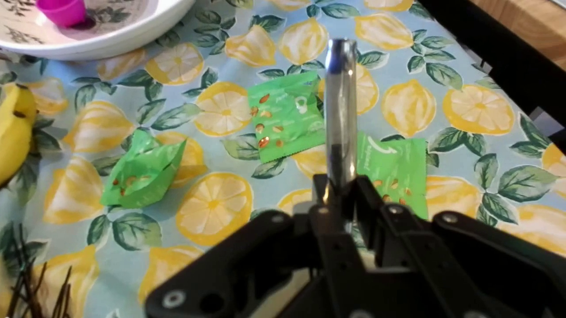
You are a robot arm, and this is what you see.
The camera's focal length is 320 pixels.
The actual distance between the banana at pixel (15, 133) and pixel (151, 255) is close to 18.7 centimetres.
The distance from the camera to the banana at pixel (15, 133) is 32.6 centimetres.
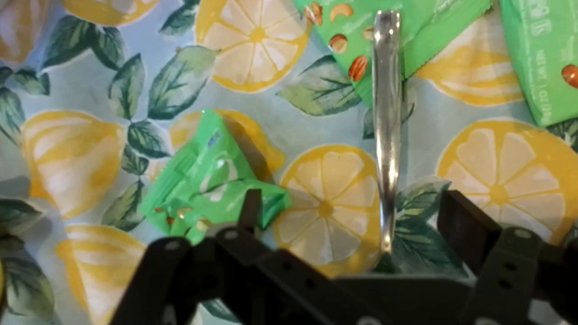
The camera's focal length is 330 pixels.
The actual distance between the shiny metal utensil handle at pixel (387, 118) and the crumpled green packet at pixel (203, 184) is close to 10.7 centimetres.
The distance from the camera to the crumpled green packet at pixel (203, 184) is 17.2 centimetres.
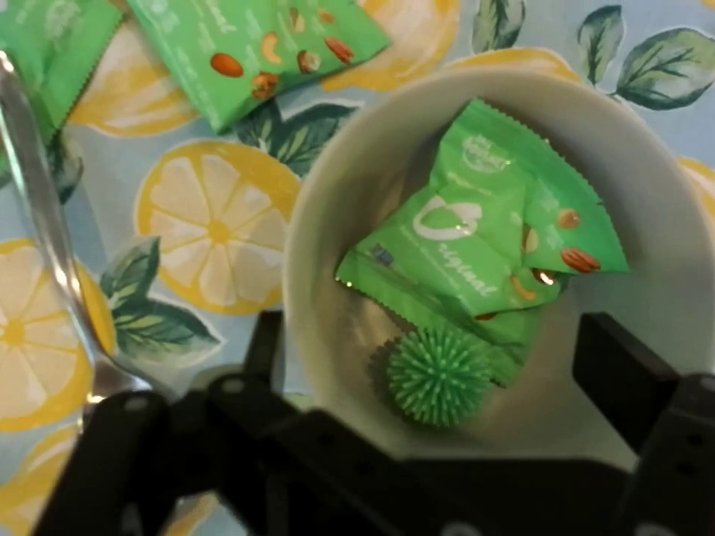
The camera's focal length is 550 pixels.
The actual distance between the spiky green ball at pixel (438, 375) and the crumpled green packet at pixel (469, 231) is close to 5.6 centimetres.
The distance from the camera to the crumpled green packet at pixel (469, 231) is 20.9 centimetres.
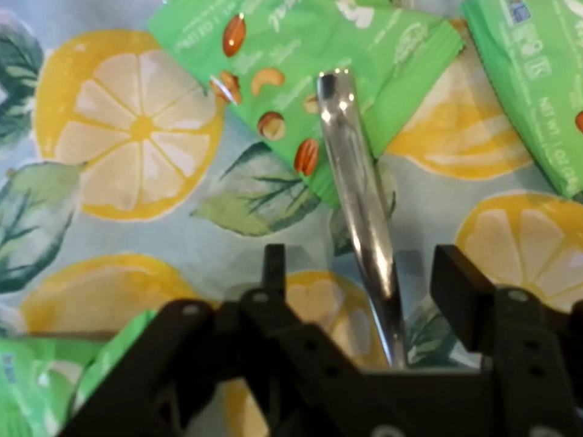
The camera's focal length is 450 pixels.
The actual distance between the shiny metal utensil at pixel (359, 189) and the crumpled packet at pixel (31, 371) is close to 13.0 centimetres.
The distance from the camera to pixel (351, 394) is 7.9 centimetres.
